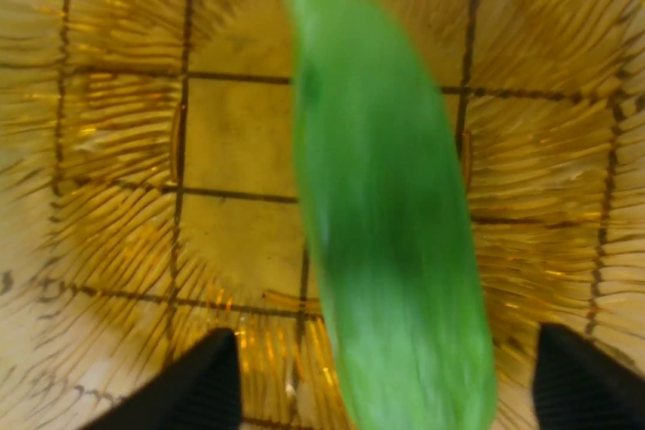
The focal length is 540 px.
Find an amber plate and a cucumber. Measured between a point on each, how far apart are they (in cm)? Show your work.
Amber plate: pixel (92, 178), depth ≈ 19.1 cm
Cucumber: pixel (392, 239), depth ≈ 16.6 cm
Difference across the image ≈ 10.6 cm
Depth difference = 19.1 − 16.6 = 2.5 cm
Straight-line distance = √(difference across the image² + depth difference²) = √(10.6² + 2.5²) = 10.9 cm
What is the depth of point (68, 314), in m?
0.197
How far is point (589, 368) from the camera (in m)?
0.092
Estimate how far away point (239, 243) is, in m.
0.186
